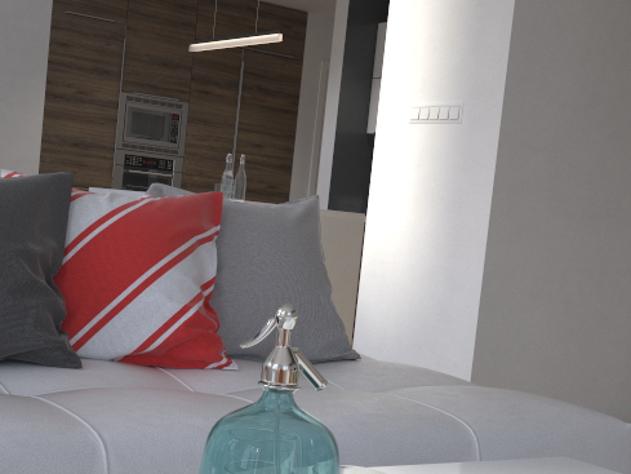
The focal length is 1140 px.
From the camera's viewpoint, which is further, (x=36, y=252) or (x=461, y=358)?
(x=461, y=358)

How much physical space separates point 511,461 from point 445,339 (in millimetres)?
2811

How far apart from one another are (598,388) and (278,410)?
13.5ft

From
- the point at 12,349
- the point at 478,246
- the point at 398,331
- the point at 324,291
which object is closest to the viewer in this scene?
the point at 12,349

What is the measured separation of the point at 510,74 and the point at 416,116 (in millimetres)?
509

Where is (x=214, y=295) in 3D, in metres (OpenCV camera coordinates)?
(-0.24, 0.14, 2.72)

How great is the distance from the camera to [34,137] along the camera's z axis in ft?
27.4

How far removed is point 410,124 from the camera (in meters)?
4.85

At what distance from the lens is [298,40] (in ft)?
31.7

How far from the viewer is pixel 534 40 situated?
4.50 meters

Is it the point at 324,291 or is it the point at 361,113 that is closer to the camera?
the point at 324,291

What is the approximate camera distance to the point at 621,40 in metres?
4.80

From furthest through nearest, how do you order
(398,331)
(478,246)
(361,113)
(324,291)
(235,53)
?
1. (235,53)
2. (361,113)
3. (398,331)
4. (478,246)
5. (324,291)

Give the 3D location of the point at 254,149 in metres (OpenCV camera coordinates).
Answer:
(-0.50, -0.72, 9.48)

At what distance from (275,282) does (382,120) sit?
2.33 metres

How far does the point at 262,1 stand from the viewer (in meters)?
9.43

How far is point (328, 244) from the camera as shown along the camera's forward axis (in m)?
6.19

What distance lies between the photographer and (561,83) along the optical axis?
4613 millimetres

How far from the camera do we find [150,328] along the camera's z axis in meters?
2.49

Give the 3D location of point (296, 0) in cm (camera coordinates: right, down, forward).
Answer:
(-16, -187, 926)

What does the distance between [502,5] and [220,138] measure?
5.03 m

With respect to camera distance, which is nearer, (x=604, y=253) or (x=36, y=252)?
(x=36, y=252)

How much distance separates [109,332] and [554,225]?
8.59 ft
